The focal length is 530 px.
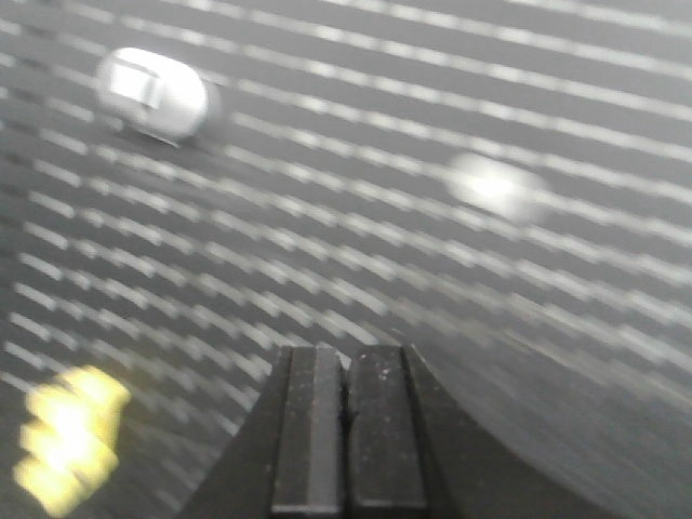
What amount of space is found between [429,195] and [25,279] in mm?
212

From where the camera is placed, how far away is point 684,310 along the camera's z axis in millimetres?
224

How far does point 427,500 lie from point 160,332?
8.56 inches

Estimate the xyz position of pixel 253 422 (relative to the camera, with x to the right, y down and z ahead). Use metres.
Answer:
(-0.015, 0.029, 0.087)

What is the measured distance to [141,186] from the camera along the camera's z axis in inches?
10.45

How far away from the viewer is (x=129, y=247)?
0.878 ft

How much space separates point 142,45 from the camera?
26.2 cm

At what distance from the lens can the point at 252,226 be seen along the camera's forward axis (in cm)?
25.5

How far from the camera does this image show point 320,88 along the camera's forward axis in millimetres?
244

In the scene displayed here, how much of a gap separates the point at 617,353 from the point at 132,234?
229 mm

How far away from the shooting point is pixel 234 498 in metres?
0.068

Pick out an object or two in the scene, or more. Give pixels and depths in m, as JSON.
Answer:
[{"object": "silver blob", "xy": [150, 93], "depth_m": 0.223}]

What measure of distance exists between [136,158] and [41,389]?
135 mm

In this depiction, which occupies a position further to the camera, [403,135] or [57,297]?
[57,297]

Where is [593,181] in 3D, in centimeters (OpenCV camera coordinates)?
(10.5, -2.6, 22.8)

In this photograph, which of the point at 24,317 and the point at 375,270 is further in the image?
the point at 24,317

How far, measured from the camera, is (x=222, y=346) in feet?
0.848
